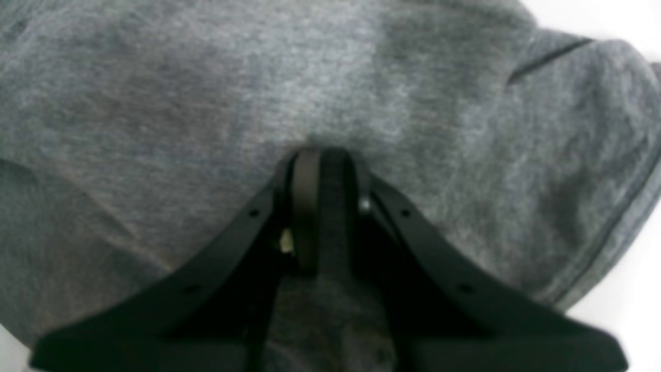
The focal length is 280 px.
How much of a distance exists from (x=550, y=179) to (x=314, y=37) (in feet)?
0.359

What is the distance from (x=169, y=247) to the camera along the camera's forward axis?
12.0 centimetres

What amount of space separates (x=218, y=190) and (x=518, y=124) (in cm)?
12.4

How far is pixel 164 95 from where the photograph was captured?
120 mm

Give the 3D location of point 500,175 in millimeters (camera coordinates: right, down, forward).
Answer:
(67, -4, 111)

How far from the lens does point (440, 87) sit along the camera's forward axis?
0.112 m

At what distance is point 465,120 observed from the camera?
0.110 metres

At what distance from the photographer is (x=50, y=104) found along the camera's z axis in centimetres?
12.0

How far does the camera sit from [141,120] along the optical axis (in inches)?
4.72

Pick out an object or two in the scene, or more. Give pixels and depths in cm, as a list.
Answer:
- T-shirt (206,103): 11.9 cm

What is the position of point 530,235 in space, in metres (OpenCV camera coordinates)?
(0.078, 0.019, 0.110)

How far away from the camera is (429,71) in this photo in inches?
4.44

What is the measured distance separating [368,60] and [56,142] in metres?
0.136

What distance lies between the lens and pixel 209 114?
0.390 feet

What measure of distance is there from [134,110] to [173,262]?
6.7 cm
